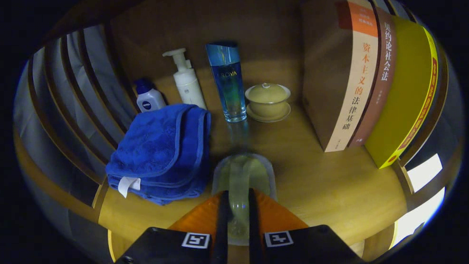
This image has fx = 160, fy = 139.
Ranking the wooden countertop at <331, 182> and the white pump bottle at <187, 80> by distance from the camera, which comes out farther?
white pump bottle

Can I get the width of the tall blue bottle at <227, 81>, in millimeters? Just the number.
45

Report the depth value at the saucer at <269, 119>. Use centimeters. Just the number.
28.6

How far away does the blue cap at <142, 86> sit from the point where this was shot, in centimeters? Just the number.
28.6

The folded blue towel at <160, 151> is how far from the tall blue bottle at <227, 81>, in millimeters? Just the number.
166

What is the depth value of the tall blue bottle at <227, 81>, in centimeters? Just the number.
25.2

